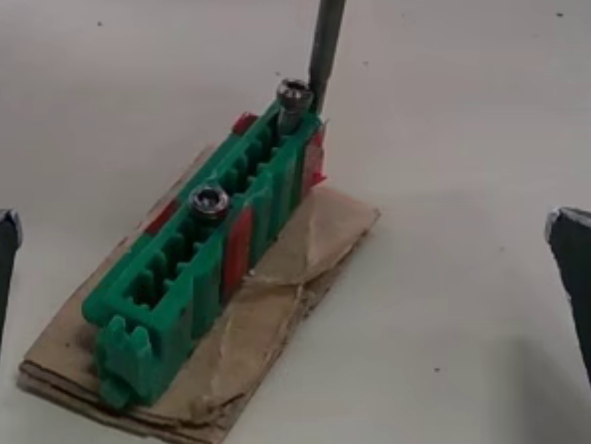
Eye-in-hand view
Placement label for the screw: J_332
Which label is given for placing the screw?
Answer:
The label given for the screw is J_332.
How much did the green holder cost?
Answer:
The photo doesn't show what the green holder cost.
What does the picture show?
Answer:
A green slotted holder with two metal screws standing in it sits on a piece of cardboard on a pale surface, with a metal rod behind it and dark gripper tips at the sides.
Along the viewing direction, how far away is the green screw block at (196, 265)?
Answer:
about 3.8 in
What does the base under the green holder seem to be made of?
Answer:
It seems to be made of brown cardboard.
